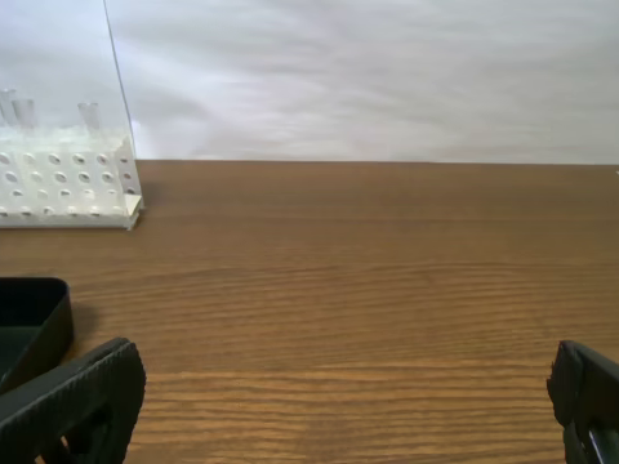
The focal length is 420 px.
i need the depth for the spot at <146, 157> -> ~62.3 centimetres.
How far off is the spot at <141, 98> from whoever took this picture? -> ~57.8 centimetres.
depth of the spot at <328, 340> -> ~33.2 centimetres.
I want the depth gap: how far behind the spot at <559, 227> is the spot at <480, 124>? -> ~12.4 centimetres.
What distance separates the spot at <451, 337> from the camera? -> ~33.5 centimetres.
